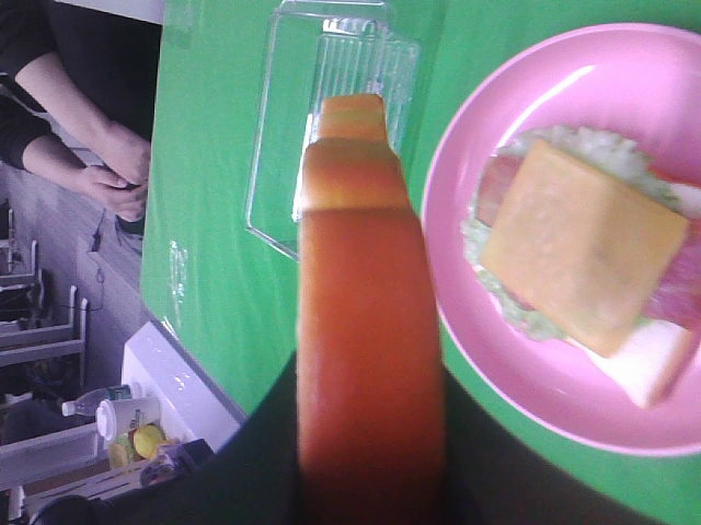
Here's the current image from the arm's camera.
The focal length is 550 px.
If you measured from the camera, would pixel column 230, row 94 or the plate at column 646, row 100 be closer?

plate at column 646, row 100

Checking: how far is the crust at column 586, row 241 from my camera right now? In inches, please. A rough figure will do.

11

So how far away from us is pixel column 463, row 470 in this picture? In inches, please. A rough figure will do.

3

